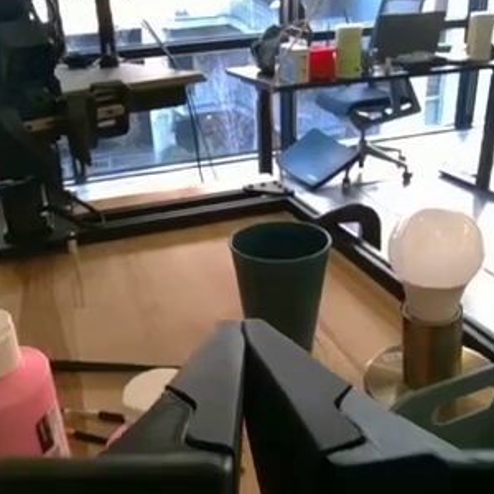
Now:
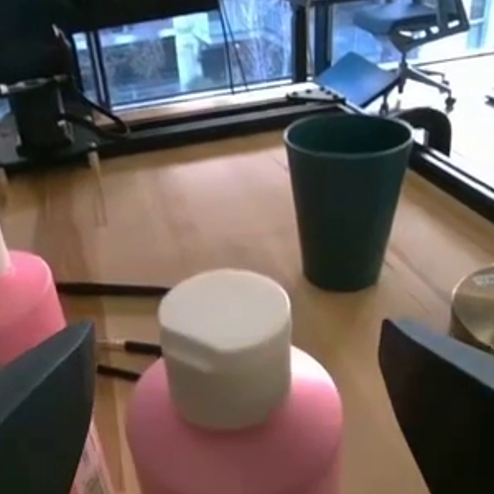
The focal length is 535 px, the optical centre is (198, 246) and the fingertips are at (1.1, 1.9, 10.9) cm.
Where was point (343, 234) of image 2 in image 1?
[278, 321]
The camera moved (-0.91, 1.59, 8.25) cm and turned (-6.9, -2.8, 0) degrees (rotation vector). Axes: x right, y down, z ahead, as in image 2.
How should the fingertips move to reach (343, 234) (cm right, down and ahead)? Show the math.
Match in image 1: (278, 321)
Lens distortion: small
With the camera's turn undone = (278, 321) rotated by (6.9, 2.8, 0) degrees = (304, 256)
Shift in x = 304 - 343 = -39 px
Pixels from centre = 304 - 198 = 106 px
Depth = (focal length * move right - pixels from centre * move ahead) / shift = (535 * (-0.91) - 106 * 8.25) / (-39) = (-486.85 - 874.5) / (-39) = -1361.35 / (-39) = 34.9 cm
Right of the camera = (x - centre x) * depth / focal length = (343 - 198) * 34.9 / 535 = 9.5 cm
Down from the camera = (y - centre y) * depth / focal length = (234 - 246) * 34.9 / 535 = -0.8 cm
From the fingertips = (right, down, depth) - fingertips = (9.5, -0.8, 34.9) - (1.1, 1.9, 10.9) = (8.4, -2.7, 24.0) cm
Between the fingers? no
